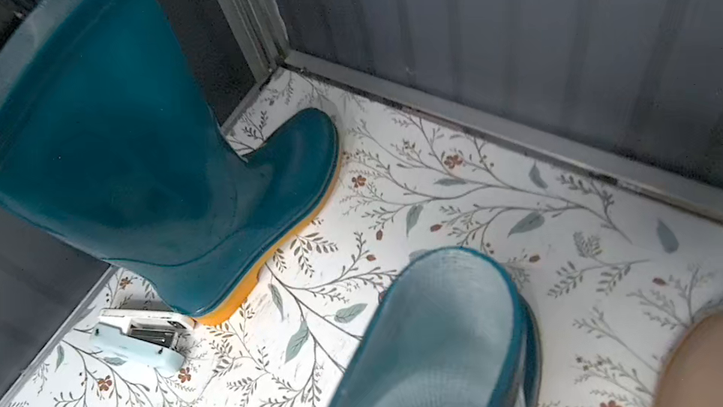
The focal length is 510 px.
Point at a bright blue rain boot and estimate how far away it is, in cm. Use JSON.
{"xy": [82, 134], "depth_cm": 31.1}
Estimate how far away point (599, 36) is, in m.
0.38
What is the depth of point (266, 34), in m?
0.63
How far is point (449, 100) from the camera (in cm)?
54.6
